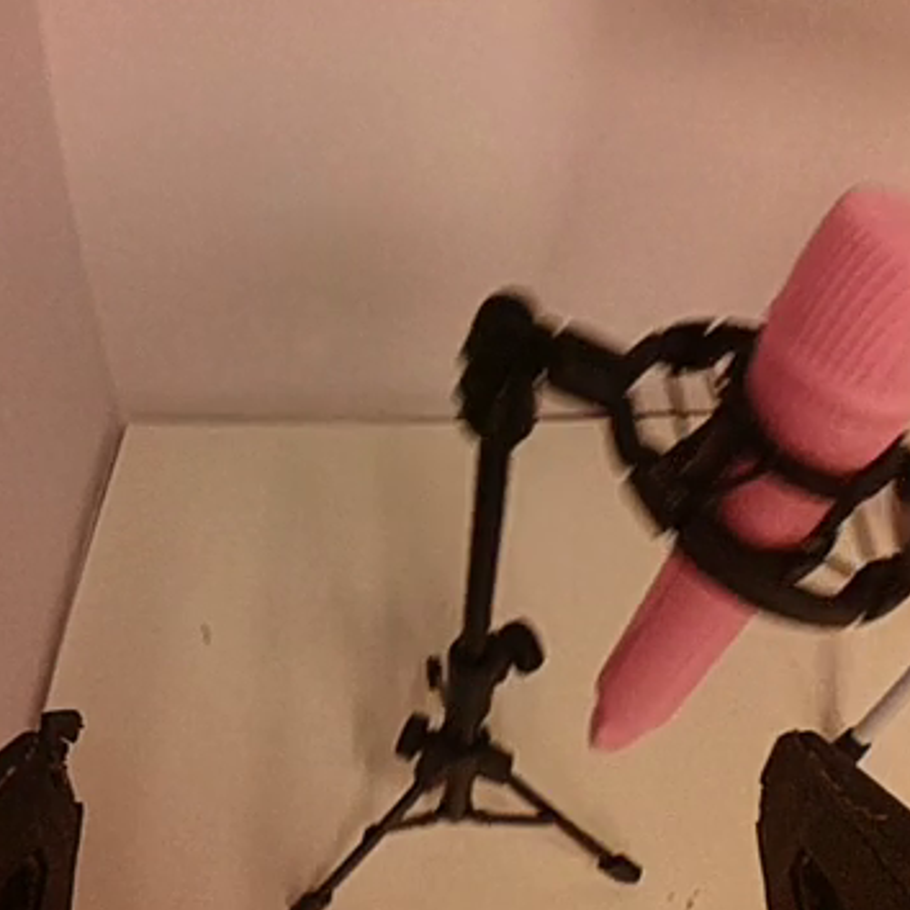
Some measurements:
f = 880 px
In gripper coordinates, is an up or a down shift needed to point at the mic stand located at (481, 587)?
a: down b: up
a
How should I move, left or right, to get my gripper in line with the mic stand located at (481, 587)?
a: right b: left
a
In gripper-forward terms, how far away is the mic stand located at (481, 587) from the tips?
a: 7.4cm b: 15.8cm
b
